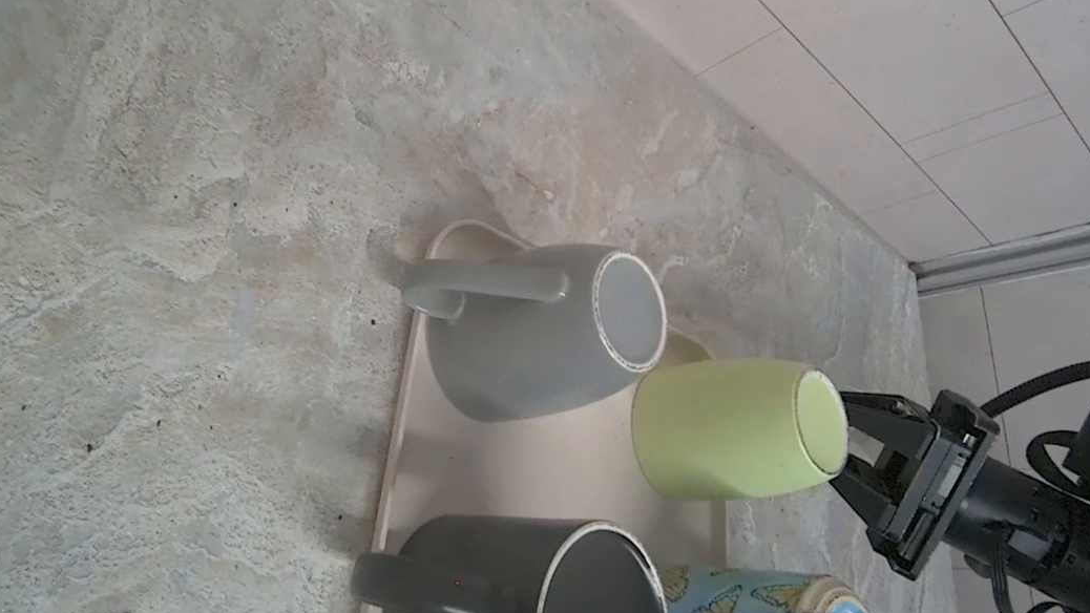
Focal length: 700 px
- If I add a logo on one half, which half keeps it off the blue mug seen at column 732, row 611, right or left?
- left
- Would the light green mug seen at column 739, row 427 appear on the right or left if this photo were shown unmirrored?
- right
